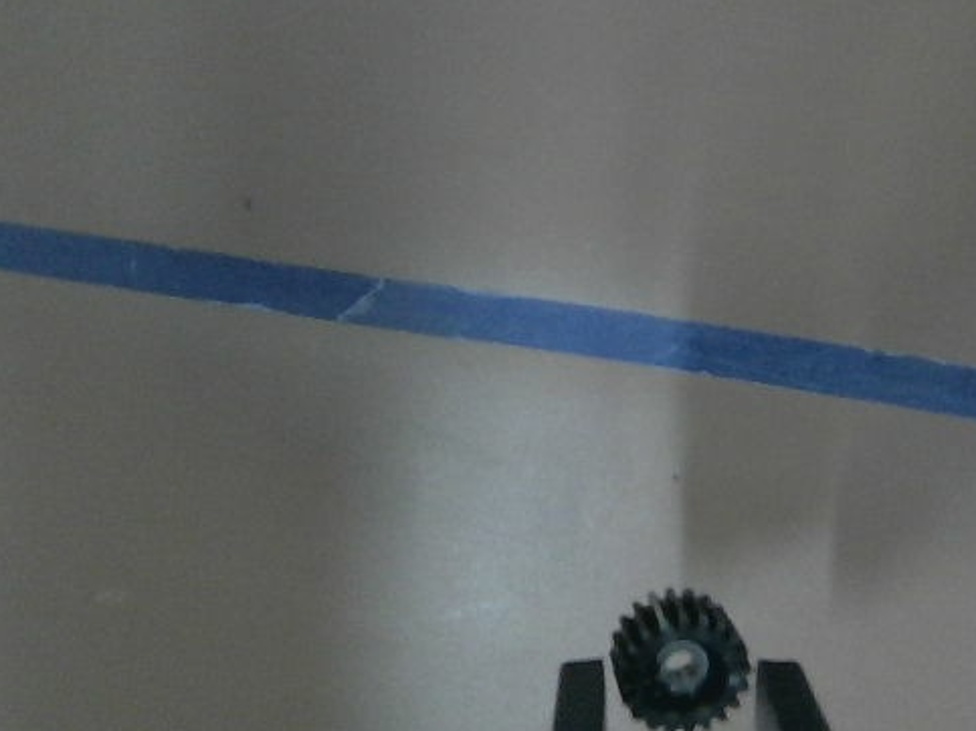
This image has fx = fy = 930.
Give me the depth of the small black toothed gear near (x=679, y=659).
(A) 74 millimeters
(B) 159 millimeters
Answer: (B)
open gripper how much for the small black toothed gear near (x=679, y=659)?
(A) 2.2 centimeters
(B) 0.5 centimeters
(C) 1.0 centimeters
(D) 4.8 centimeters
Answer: (A)
